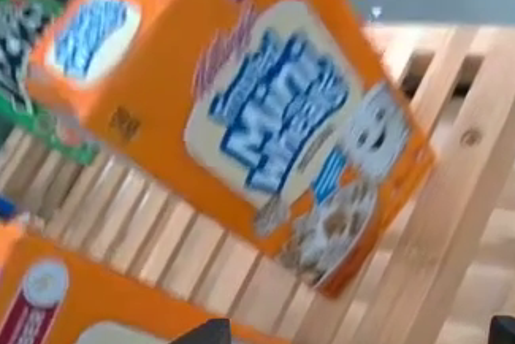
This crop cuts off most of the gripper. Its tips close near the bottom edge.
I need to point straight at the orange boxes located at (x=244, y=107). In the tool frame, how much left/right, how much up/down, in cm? Go 3.0 cm left and 4.3 cm up.
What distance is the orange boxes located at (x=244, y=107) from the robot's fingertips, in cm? Estimated at 6.7 cm.
